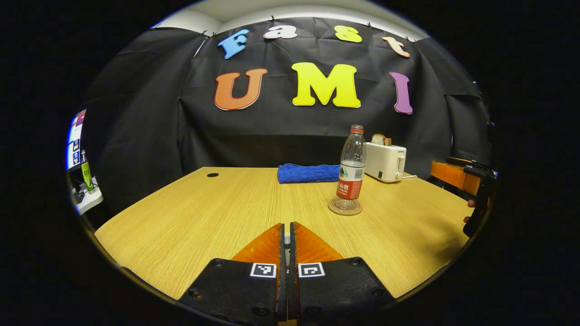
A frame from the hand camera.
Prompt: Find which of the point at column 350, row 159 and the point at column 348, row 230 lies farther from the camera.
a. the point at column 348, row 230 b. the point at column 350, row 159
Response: b. the point at column 350, row 159

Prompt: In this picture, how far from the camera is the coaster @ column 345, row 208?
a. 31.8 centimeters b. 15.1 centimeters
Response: a. 31.8 centimeters

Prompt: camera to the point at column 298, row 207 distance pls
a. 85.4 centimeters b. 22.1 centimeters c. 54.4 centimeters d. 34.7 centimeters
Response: d. 34.7 centimeters

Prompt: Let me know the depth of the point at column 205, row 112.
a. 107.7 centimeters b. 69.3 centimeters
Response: b. 69.3 centimeters

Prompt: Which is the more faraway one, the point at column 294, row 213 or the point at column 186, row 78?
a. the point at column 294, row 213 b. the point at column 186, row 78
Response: b. the point at column 186, row 78

